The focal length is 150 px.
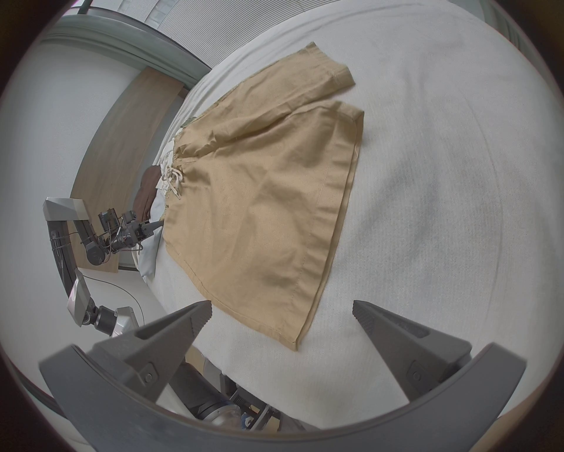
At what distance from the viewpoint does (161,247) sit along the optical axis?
38.1 cm

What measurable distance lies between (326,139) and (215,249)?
0.671 feet

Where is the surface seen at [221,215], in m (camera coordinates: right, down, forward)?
(-0.093, -0.018, 0.225)

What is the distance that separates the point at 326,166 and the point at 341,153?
0.060 feet

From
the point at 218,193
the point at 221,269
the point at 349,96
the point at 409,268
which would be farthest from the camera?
the point at 218,193

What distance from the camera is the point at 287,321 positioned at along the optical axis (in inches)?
5.23

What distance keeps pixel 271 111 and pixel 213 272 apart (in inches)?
9.32

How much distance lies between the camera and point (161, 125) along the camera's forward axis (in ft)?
2.679

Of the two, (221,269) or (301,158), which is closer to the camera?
(301,158)

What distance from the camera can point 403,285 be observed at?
0.087 metres

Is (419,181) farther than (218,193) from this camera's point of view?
No

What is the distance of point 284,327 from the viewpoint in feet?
0.437

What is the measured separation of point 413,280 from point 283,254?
11.0 centimetres

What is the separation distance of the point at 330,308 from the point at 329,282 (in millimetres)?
22

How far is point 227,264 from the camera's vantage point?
19.7 cm

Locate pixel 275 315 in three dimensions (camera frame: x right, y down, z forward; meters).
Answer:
(-0.006, 0.089, 0.142)

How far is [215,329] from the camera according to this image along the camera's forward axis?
0.190 m

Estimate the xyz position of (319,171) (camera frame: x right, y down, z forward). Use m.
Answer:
(0.036, -0.052, 0.137)

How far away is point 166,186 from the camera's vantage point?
1.312ft

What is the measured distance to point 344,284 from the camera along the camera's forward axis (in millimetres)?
112

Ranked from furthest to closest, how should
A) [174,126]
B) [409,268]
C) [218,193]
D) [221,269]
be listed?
[174,126], [218,193], [221,269], [409,268]

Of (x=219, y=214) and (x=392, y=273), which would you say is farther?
(x=219, y=214)

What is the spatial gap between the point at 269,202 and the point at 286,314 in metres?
0.113
